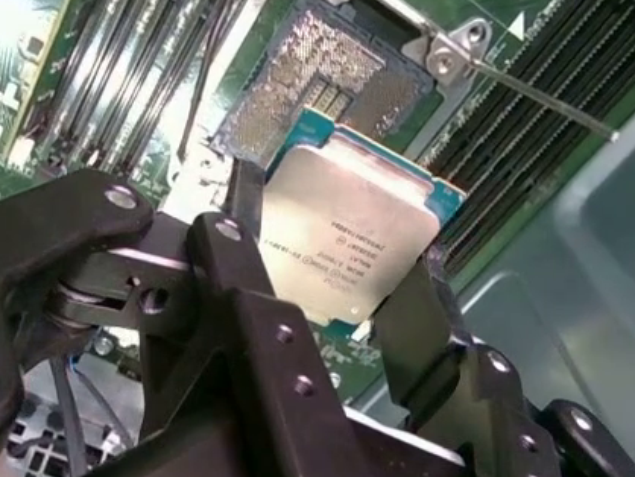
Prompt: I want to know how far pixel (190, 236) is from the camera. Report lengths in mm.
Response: The camera is 110mm from pixel (190, 236).

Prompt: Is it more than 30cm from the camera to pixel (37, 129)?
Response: no

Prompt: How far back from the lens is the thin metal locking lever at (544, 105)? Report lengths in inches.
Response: I'd estimate 8.1in.

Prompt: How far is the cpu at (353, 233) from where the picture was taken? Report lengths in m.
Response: Close to 0.145m.

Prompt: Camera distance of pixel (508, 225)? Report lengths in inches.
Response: About 9.0in.

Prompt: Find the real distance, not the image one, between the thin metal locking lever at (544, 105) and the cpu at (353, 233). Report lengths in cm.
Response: I get 9.9cm.

